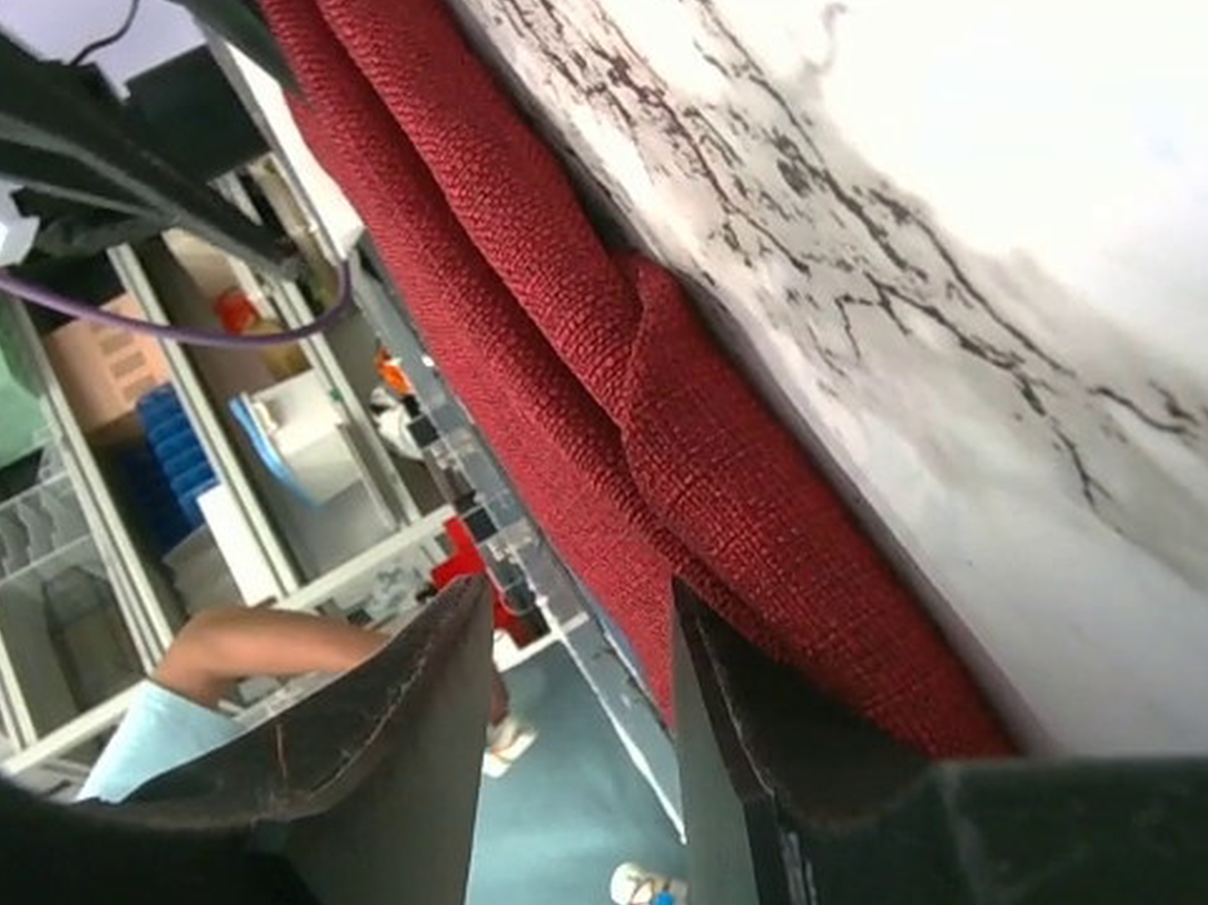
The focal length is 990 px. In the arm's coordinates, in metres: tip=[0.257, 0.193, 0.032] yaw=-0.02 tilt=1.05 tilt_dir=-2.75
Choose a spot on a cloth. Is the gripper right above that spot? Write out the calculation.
Cloth: at (652, 467)
Going straight down, the gripper lands at: (704, 523)
Gap right in the picture ~ 0.002 m
Gap up in the picture ~ 0.049 m
Picture right, in the arm's axes = (cos(yaw), sin(yaw)) = (cos(-0.02), sin(-0.02)) = (1.000, -0.020)
Picture up, in the arm's axes = (-sin(yaw), cos(yaw)) = (0.020, 1.000)
Move = gap right * picture right + gap up * picture up = 0.002 * (1.000, -0.020) + 0.049 * (0.020, 1.000) = (0.003, 0.049) m
New position = tip + move = (0.257, 0.193) + (0.003, 0.049) = (0.260, 0.242) m
Distance to move = sqrt(0.003**2 + 0.049**2) = 0.049 m
Lined up (within 0.02 m)? 0.049 >= 0.02, so no
